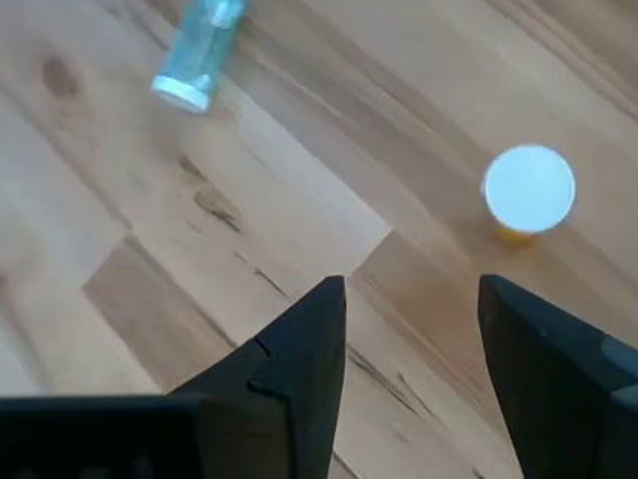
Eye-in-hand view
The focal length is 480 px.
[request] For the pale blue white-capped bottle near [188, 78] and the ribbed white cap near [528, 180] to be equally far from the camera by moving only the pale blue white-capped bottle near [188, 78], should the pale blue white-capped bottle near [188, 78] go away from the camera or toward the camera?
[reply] toward the camera
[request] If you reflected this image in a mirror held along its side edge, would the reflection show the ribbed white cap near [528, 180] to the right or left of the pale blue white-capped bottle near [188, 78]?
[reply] left
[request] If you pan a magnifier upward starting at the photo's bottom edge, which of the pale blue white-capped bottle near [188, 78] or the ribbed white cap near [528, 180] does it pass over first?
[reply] the ribbed white cap
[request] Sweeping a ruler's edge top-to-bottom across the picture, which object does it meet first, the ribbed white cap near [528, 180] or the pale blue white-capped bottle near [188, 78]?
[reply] the pale blue white-capped bottle
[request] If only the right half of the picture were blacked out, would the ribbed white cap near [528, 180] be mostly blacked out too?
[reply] yes
